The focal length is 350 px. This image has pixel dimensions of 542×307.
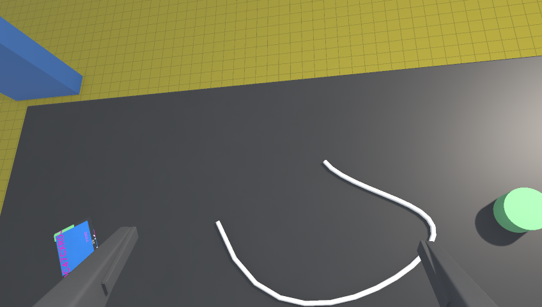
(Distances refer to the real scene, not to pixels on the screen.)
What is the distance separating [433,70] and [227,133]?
0.255 meters

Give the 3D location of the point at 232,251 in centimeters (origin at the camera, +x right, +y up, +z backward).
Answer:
(-4.2, -10.9, -38.5)

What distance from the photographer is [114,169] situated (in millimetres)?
453

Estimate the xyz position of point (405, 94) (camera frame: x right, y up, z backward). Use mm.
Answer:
(156, 69, -403)

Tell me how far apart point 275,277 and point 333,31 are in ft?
3.798

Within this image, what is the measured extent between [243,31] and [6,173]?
1.152 meters

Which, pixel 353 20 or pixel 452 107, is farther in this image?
pixel 353 20

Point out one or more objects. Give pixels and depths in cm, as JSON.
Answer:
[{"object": "card", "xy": [75, 245], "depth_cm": 43.0}, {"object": "cap", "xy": [519, 210], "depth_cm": 31.9}]

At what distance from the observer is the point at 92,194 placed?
449 mm

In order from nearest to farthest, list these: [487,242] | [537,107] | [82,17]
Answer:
[487,242] < [537,107] < [82,17]

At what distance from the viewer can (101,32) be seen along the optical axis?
1.585 meters

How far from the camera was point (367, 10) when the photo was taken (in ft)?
4.365

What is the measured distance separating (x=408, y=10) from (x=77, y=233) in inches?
51.45

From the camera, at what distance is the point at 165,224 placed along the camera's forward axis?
41.5cm

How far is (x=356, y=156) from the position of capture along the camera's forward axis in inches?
15.47

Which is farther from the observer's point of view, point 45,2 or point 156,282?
point 45,2

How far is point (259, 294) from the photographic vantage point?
0.369 meters

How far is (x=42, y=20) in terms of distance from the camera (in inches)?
66.54
